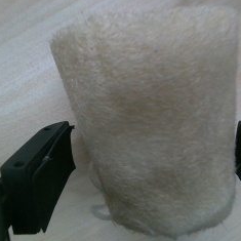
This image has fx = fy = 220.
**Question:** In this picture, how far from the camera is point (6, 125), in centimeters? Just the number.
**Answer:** 12.2

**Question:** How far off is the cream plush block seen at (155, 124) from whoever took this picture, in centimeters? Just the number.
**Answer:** 6.5

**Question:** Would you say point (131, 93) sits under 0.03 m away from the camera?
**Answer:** no

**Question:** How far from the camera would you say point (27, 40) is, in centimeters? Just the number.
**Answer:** 11.6

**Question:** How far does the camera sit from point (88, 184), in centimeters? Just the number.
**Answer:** 13.1

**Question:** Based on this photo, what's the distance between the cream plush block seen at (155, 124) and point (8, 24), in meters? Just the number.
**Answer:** 0.096

